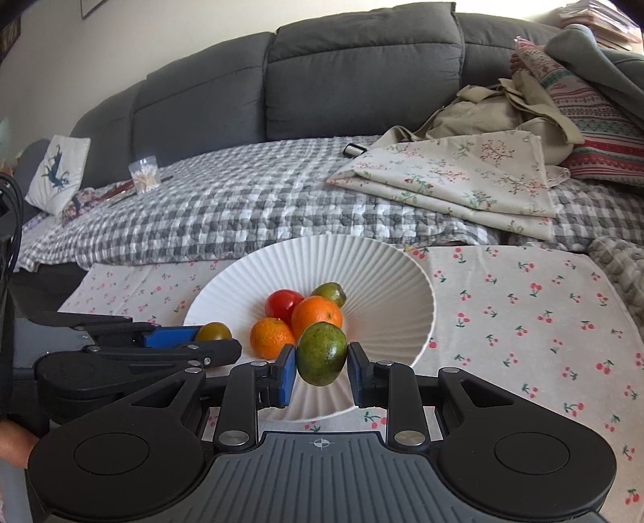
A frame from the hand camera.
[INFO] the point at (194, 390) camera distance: 8 cm
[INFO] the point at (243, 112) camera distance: 81 cm
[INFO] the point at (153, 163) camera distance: 60 cm
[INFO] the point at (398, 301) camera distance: 25 cm
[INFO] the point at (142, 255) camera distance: 43 cm
